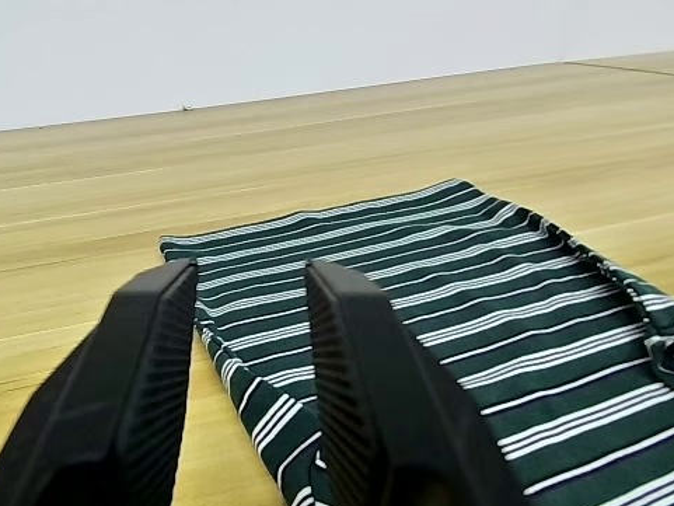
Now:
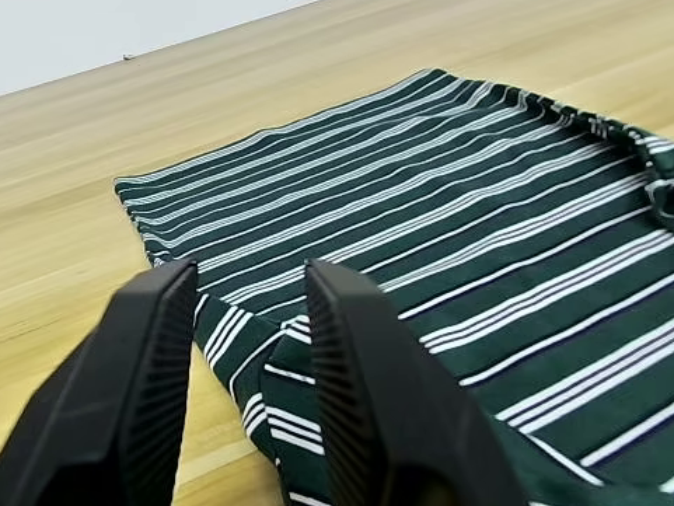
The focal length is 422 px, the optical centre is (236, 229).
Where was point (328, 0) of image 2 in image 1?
[376, 88]
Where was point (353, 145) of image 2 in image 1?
[386, 242]
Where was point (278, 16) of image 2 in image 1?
[327, 95]
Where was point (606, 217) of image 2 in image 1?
[616, 360]
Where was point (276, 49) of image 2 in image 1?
[324, 130]
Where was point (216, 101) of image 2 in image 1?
[263, 171]
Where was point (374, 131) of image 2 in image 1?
[406, 231]
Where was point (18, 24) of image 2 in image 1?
[92, 66]
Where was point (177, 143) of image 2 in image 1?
[223, 207]
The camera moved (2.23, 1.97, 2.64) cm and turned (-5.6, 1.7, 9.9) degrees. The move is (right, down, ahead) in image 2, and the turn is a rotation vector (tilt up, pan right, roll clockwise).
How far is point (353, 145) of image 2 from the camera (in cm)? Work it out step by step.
Match in image 1: (386, 242)
Lens distortion: small
With the camera's turn undone = (386, 242) rotated by (5.6, -1.7, -9.9) degrees = (369, 176)
Shift in y = 176 - 145 = 31 px
Pixels from centre = 176 - 229 = -53 px
Depth = (focal length · move down - pixels from centre · move ahead) / shift = (422 · 1.97 - (-53) · 2.64) / 31 = (831.34 - (-139.92)) / 31 = 971.26 / 31 = 31.3 cm
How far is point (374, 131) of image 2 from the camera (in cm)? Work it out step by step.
Match in image 1: (406, 231)
Lens distortion: small
With the camera's turn undone = (406, 231) rotated by (5.6, -1.7, -9.9) degrees = (387, 162)
Shift in y = 162 - 131 = 31 px
Pixels from centre = 162 - 229 = -67 px
Depth = (focal length · move down - pixels from centre · move ahead) / shift = (422 · 1.97 - (-67) · 2.64) / 31 = (831.34 - (-176.88)) / 31 = 1008.22 / 31 = 32.5 cm
